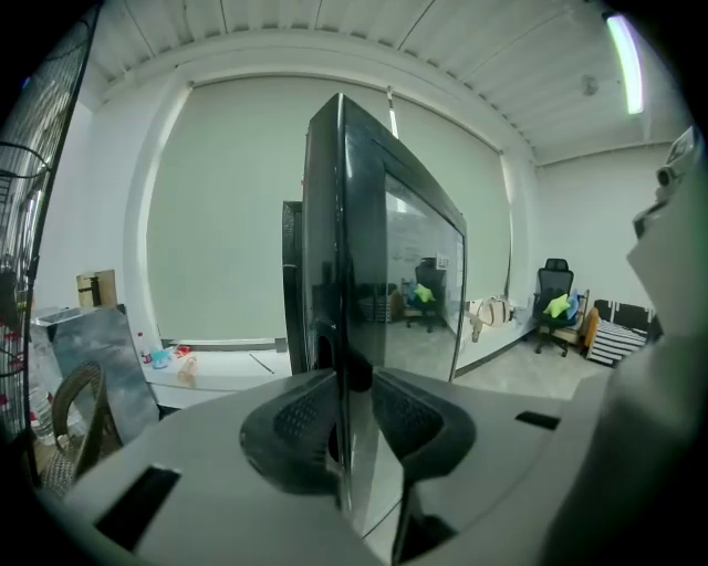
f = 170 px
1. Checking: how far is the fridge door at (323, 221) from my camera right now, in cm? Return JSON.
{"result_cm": 9.9}
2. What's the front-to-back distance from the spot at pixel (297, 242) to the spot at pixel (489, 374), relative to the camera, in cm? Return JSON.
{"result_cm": 92.2}
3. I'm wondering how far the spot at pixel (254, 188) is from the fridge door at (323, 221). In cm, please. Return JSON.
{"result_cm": 108.0}
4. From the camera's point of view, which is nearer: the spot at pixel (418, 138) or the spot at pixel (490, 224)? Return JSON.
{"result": "spot at pixel (418, 138)"}
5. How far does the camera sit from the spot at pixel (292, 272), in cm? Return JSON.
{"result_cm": 26.5}
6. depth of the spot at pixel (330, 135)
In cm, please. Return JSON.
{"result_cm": 9.2}
